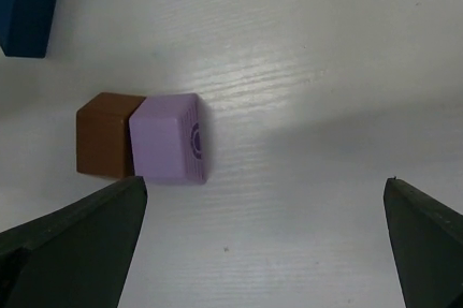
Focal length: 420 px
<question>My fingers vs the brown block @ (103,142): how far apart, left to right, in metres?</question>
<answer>left: 0.089 m</answer>
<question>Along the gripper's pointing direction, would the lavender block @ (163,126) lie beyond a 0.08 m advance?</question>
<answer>no</answer>
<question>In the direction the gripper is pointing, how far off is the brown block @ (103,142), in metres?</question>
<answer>~0.060 m</answer>
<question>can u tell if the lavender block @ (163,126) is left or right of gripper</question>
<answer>left</answer>
